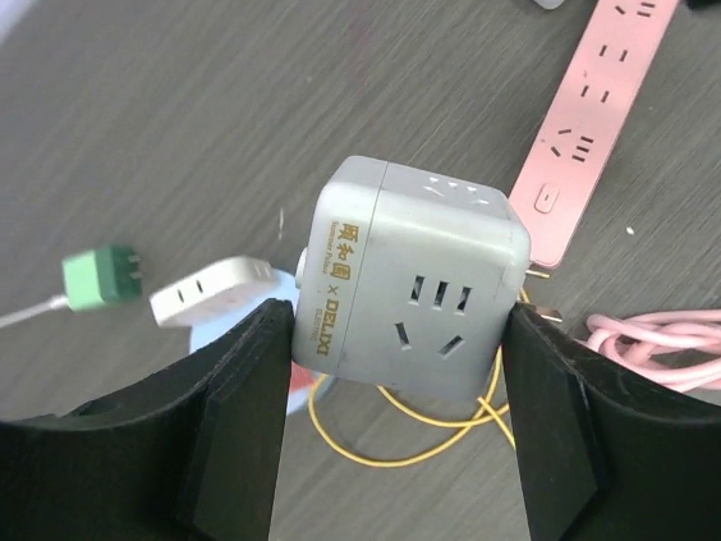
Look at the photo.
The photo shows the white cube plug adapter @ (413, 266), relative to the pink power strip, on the left.
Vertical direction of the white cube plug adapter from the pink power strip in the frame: down
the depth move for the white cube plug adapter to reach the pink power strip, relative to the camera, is farther
